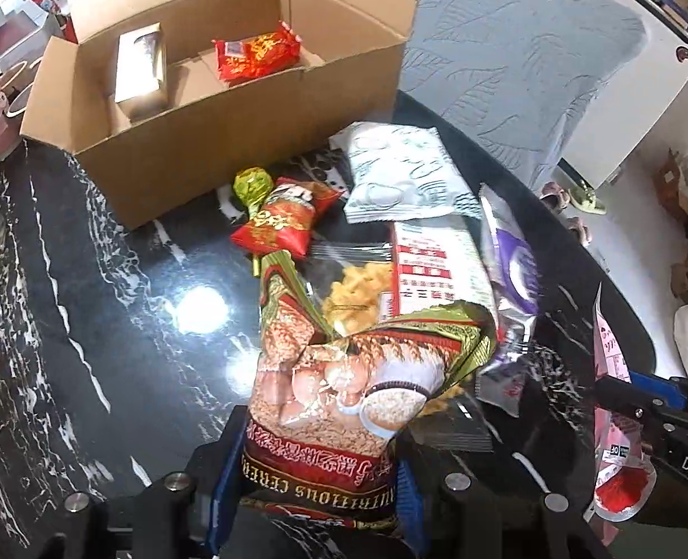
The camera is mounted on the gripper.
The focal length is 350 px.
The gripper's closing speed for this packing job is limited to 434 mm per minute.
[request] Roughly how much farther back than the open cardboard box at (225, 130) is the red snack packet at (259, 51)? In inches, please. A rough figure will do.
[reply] Around 4 in, I think.
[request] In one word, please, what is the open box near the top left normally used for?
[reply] Storage
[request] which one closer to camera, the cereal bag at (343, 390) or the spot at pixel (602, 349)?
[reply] The closer one is the cereal bag at (343, 390).
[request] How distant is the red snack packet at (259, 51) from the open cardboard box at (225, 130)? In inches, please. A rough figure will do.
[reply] I'd say 6 in.
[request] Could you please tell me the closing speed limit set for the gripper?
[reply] 434 mm per minute
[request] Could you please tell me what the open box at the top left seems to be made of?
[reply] Brown corrugated cardboard
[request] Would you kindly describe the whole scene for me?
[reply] Several colourful food packages lie on a shiny black table with white marble-like veins, and an open box holding a couple of items stands behind them. Dark gripper parts reach in from the bottom and right edges, with a large bag between the ones at the bottom. A bed or similar surface with a pale leaf-patterned cover and some shoes on the floor can be seen in the background.
